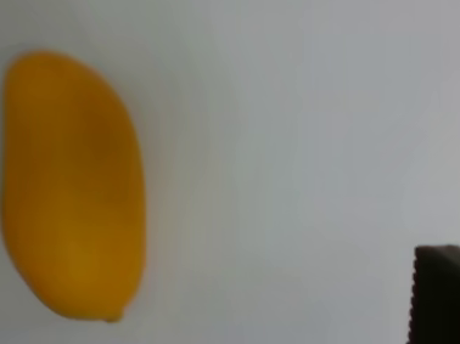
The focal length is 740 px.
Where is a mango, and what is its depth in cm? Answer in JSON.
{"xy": [72, 184], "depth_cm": 31.8}
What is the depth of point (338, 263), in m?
0.328
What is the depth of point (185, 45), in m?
0.350
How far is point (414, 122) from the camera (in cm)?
32.5
